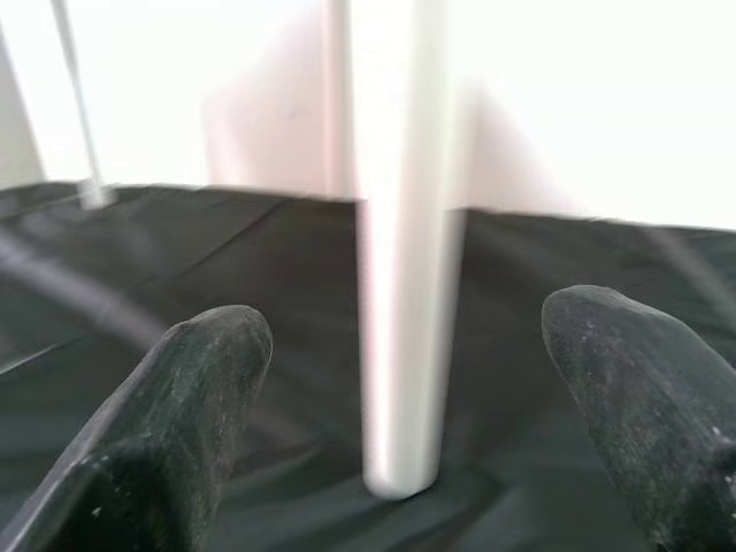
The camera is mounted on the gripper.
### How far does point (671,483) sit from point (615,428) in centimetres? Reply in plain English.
The direct distance between point (615,428) and point (671,483) works out to 1.2 cm.

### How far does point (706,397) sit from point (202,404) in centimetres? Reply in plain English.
The direct distance between point (202,404) and point (706,397) works out to 6.7 cm.

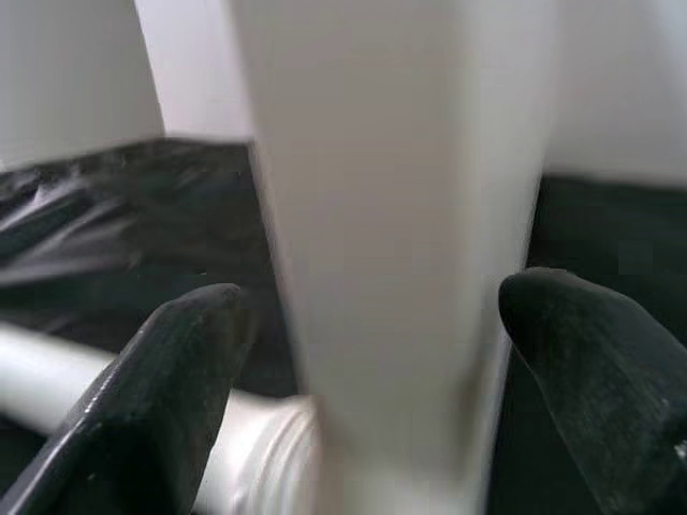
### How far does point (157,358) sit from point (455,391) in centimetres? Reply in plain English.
The direct distance between point (455,391) and point (157,358) works out to 6.7 cm.

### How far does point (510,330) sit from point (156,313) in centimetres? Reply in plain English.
The direct distance between point (156,313) and point (510,330) works out to 6.9 cm.

